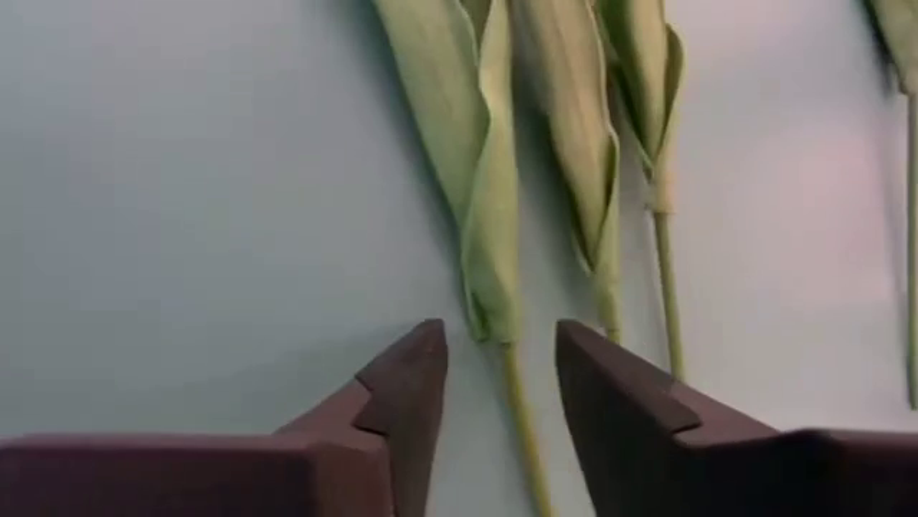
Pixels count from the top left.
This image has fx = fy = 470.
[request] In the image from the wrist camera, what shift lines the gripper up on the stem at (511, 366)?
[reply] Depth aside, aligning with the stem at (511, 366) needs a move of 0.2 cm to the right and 0.6 cm down.
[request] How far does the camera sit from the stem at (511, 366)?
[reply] The stem at (511, 366) is at a depth of 11.1 cm.
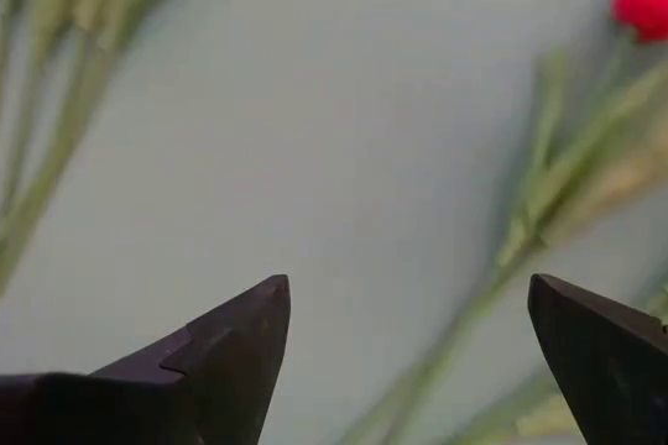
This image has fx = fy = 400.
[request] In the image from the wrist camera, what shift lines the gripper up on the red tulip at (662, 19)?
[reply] Depth aside, aligning with the red tulip at (662, 19) needs a move of 9.8 cm to the right and 7.5 cm up.
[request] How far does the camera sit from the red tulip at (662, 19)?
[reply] The red tulip at (662, 19) is at a depth of 15.3 cm.
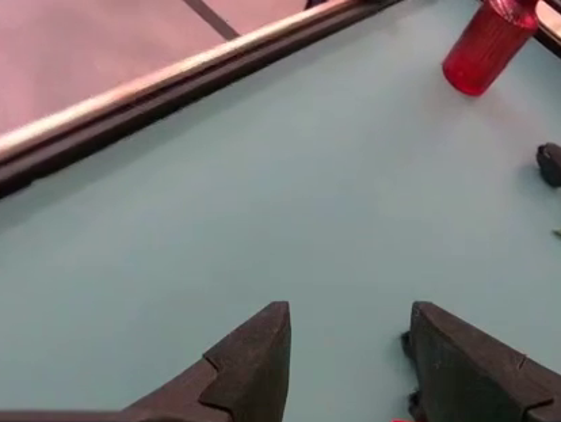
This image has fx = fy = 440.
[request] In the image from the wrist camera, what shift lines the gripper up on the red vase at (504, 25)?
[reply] Depth aside, aligning with the red vase at (504, 25) needs a move of 17.1 cm to the right and 11.4 cm up.
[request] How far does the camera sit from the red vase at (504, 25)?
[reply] The red vase at (504, 25) is at a depth of 42.1 cm.
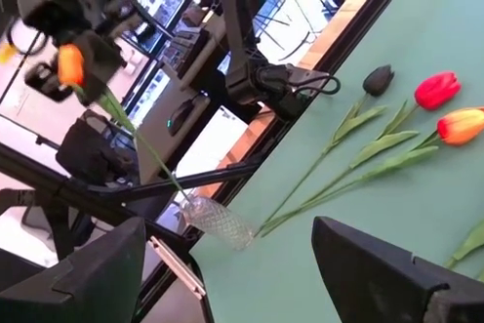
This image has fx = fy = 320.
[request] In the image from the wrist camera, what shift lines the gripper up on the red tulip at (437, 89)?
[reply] Depth aside, aligning with the red tulip at (437, 89) needs a move of 26.6 cm to the right and 2.0 cm up.
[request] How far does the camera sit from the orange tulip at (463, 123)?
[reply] The orange tulip at (463, 123) is at a depth of 32.6 cm.
